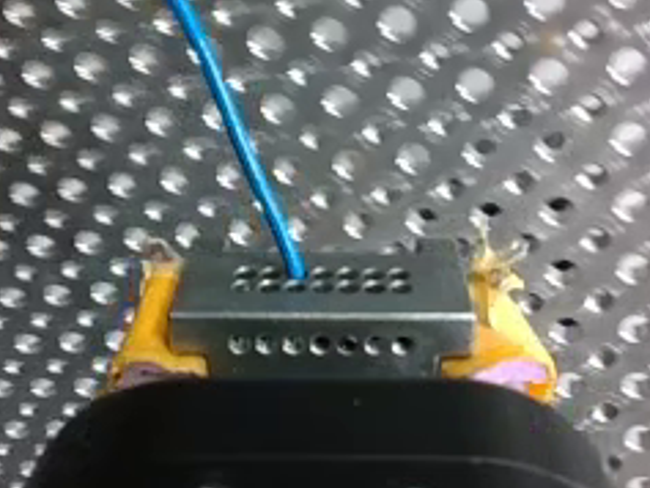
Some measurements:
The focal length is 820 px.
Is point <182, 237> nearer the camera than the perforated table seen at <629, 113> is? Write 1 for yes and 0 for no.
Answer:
0
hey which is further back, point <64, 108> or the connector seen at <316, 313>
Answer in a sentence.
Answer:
When point <64, 108> and the connector seen at <316, 313> are compared by camera distance, the farther is point <64, 108>.
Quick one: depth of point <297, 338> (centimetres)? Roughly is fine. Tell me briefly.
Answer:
The distance from the camera to point <297, 338> is 12 cm.
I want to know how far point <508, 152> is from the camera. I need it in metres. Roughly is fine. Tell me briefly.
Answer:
Along the camera's viewing axis, point <508, 152> is 0.24 m out.
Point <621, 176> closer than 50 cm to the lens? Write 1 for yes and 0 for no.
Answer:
1
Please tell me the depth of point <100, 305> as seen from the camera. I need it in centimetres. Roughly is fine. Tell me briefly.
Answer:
Along the camera's viewing axis, point <100, 305> is 30 cm out.
